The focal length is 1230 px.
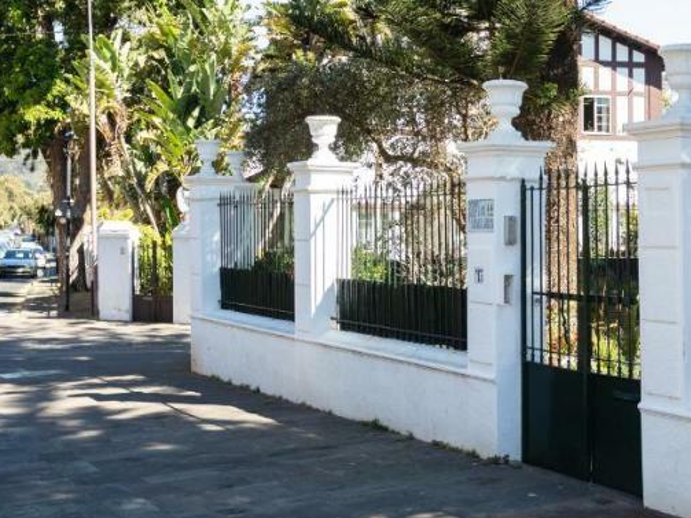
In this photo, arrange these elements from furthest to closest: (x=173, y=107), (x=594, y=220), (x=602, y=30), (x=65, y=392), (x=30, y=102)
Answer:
(x=602, y=30) > (x=30, y=102) > (x=173, y=107) > (x=65, y=392) > (x=594, y=220)

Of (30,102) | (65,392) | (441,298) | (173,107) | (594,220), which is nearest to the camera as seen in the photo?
(594,220)

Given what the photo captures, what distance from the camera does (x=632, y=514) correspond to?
23.6ft

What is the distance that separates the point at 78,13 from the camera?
1333 inches

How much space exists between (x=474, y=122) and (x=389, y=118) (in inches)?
54.6

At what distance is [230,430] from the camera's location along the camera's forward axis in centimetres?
1075

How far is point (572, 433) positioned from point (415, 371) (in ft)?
6.36

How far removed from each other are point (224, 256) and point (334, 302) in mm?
3103

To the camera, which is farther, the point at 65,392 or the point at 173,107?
the point at 173,107

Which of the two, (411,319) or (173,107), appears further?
(173,107)

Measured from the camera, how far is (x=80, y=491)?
340 inches

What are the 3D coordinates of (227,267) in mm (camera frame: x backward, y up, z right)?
(-14210, -84, -1285)

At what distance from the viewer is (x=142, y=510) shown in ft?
26.2

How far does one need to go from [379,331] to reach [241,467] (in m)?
2.09

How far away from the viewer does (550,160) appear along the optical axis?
12499mm

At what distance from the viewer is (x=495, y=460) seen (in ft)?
28.7

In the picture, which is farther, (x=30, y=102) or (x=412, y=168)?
(x=30, y=102)

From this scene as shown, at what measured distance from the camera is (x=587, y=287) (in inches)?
312

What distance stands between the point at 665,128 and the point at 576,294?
1.65 meters

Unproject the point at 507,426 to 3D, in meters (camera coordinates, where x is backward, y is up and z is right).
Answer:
(-8.73, -1.19, 1.15)

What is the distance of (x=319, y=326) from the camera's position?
11561mm

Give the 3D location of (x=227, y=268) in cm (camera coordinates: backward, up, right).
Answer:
(-1420, -10, -128)

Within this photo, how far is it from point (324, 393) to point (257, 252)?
242 centimetres
